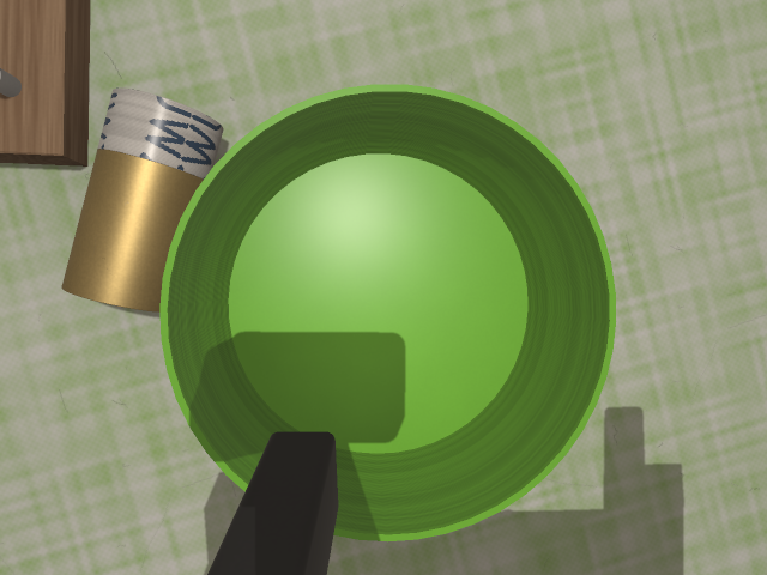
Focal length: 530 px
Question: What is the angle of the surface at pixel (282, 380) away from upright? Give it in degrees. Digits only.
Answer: 90

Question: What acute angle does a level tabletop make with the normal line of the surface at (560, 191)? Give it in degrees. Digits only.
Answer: 2

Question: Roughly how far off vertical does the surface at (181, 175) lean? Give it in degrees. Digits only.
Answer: 43

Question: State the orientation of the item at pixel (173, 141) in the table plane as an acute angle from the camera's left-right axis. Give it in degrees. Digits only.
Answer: 75

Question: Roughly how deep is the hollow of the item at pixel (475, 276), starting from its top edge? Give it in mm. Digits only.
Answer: 48

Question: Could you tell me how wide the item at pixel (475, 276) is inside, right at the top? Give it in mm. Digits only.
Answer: 115

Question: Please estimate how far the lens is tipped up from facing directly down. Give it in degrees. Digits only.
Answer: 5

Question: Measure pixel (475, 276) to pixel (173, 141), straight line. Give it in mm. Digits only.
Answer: 106

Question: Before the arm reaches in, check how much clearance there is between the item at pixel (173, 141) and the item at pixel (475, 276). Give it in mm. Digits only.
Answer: 7

